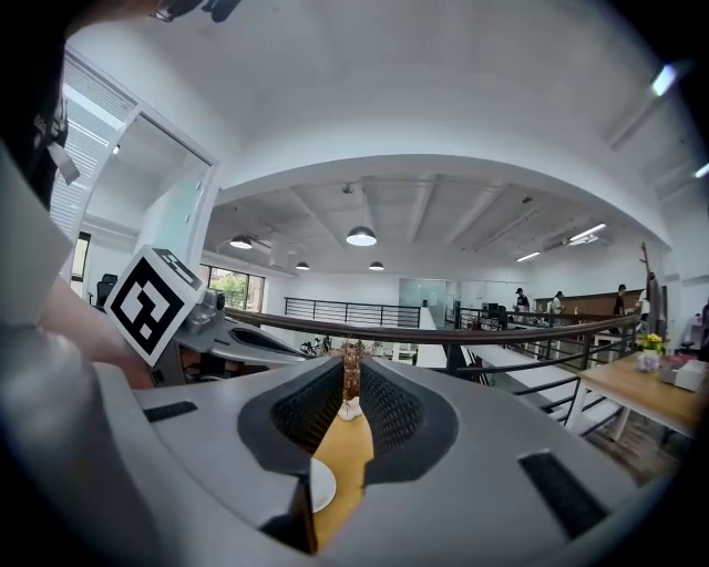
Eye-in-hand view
Estimate the camera's range to the spot at pixel (399, 271).
6.22 meters
For this image, determine the depth of the spot at pixel (424, 141).
1.01 meters
Is the separation between the spot at pixel (271, 246) and the camera under 1.8 meters? (yes/no)
no
Next: depth of the spot at pixel (439, 351) minus depth of the spot at pixel (383, 160).
2.38 meters
Please report the distance between the lens and the spot at pixel (505, 223).
3.83 meters
How far are the spot at pixel (424, 141) and the spot at pixel (383, 160) from each other?
0.36 meters
